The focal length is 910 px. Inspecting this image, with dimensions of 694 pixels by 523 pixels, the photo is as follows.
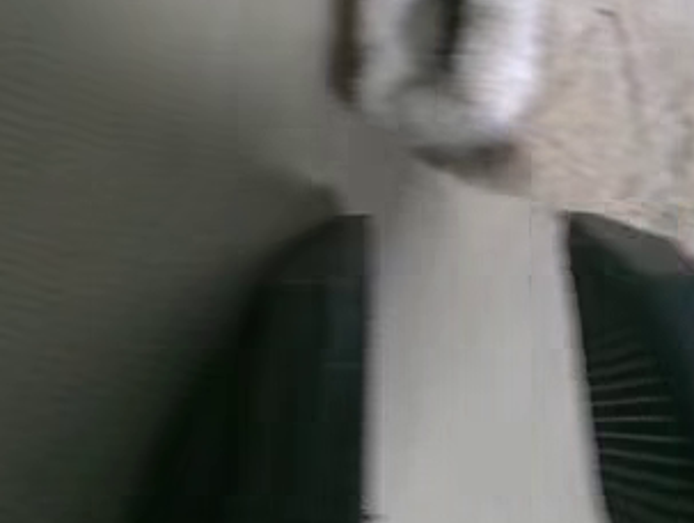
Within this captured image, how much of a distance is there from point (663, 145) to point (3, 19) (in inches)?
4.45

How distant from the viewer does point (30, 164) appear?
0.223 ft

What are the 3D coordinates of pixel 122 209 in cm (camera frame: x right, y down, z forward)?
(-1.8, -0.4, 7.4)

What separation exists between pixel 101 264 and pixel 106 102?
13mm

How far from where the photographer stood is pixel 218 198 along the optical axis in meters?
0.082

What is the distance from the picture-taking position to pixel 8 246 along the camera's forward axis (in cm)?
6.8

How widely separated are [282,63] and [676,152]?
9.3cm

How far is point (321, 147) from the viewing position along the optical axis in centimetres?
9.1

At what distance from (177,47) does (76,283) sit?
22 millimetres

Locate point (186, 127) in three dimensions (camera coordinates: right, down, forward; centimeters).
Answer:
(-1.4, -1.2, 7.8)

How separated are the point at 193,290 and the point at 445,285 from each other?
0.036m

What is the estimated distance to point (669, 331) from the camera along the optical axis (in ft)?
0.232

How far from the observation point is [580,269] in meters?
0.088

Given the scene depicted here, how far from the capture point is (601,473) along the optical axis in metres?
0.082

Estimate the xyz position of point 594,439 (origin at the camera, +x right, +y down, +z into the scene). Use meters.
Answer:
(0.023, 0.016, 0.085)

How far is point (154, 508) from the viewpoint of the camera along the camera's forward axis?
2.52 inches

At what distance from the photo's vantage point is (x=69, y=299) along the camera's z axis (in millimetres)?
72
